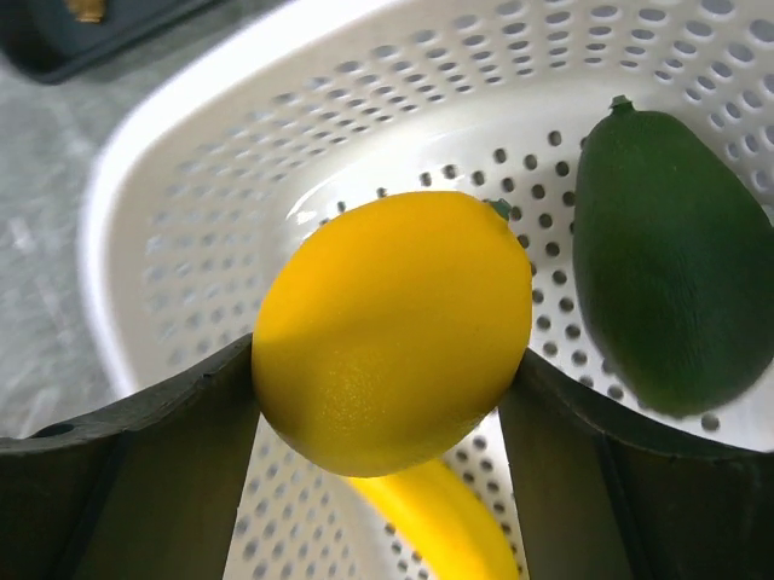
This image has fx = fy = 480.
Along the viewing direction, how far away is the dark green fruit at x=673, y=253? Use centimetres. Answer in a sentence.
The depth of the dark green fruit at x=673, y=253 is 13.3 centimetres.
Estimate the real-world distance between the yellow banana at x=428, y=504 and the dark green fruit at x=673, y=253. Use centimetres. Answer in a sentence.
The distance from the yellow banana at x=428, y=504 to the dark green fruit at x=673, y=253 is 14.3 centimetres.
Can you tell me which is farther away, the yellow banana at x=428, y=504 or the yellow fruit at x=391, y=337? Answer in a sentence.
Between the yellow banana at x=428, y=504 and the yellow fruit at x=391, y=337, the one lying at greater depth is the yellow banana.
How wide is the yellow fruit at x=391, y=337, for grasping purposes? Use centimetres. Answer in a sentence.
To fit around the yellow fruit at x=391, y=337, the fingers should spread 7.7 centimetres.
